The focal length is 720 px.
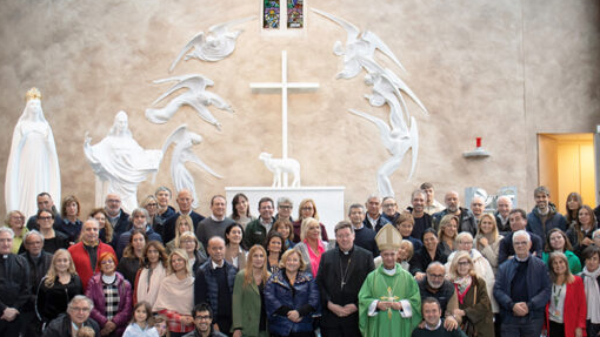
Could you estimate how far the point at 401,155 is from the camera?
36.4 feet

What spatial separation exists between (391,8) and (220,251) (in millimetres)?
7287

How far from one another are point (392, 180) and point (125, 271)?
6.31 metres

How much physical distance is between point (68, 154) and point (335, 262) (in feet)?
23.8

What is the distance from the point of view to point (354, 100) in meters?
11.3

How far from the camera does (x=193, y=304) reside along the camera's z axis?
515 cm

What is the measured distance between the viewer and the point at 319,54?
37.3 ft

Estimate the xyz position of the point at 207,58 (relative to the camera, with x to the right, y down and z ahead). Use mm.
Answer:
(-1443, -1728, 11337)

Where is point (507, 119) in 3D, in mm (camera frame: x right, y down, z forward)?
(3213, -764, 11184)

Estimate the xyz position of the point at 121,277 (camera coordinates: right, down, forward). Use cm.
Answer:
(-127, 78, 517)

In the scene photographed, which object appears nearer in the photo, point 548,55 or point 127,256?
point 127,256

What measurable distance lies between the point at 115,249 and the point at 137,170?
354 centimetres

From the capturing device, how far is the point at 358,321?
5.11 metres

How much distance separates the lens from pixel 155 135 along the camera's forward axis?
11175 mm

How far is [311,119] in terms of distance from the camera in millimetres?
11269

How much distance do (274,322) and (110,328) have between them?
45.3 inches

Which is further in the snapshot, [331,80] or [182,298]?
[331,80]

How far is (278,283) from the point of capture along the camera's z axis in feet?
16.5

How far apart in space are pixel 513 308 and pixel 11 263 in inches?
142

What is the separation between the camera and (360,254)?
513cm

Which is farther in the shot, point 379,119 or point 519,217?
point 379,119
